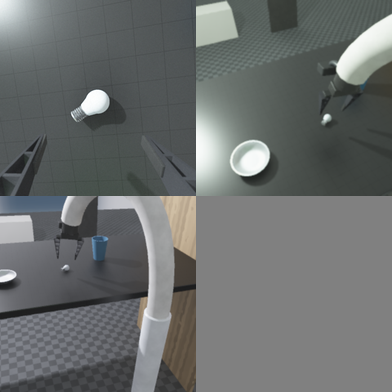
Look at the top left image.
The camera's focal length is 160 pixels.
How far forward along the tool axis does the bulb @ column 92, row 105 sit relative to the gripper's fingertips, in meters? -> approximately 0.044 meters
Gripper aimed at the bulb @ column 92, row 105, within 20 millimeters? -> yes
